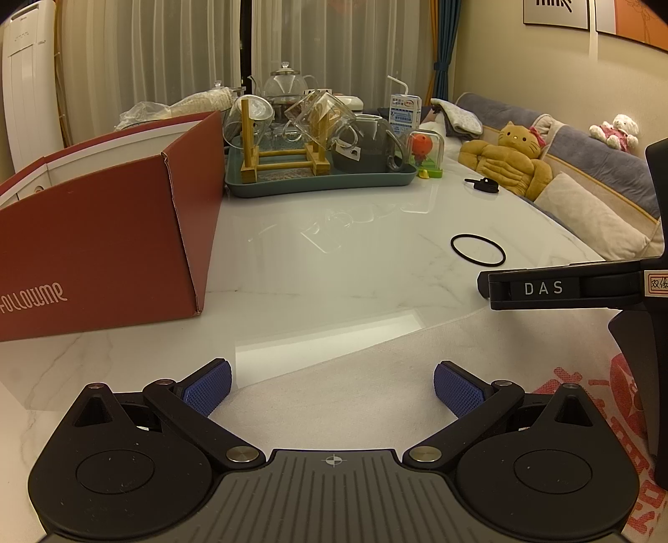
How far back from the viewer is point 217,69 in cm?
126.9

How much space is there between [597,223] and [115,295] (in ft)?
4.287

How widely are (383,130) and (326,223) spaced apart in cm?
18.8

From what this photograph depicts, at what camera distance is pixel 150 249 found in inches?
5.72

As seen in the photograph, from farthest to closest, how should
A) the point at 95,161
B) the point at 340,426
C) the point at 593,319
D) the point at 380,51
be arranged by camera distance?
the point at 380,51 > the point at 95,161 > the point at 593,319 > the point at 340,426

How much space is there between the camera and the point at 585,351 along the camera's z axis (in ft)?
0.525

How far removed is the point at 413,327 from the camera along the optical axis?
0.598 ft

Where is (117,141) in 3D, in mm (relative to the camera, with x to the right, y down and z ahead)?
(-260, -174, 273)

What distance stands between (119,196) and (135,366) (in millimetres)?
94

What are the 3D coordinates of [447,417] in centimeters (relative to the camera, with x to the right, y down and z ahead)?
(5.2, 5.9, 12.7)

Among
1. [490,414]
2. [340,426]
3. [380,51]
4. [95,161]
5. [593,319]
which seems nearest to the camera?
[490,414]

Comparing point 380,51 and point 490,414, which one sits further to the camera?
point 380,51

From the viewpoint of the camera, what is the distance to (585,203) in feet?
2.891

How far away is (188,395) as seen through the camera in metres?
0.095

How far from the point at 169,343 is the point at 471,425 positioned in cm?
16.4

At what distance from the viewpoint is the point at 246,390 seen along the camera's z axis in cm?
13.9

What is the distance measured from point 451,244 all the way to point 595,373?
0.166 m

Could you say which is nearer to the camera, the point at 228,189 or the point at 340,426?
the point at 340,426

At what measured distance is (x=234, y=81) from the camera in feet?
4.376

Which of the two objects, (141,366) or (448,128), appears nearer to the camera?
(141,366)

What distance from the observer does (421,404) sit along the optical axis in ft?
0.441

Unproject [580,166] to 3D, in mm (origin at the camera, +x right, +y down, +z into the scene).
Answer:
(1049, -518, 942)

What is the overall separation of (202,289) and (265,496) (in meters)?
0.169
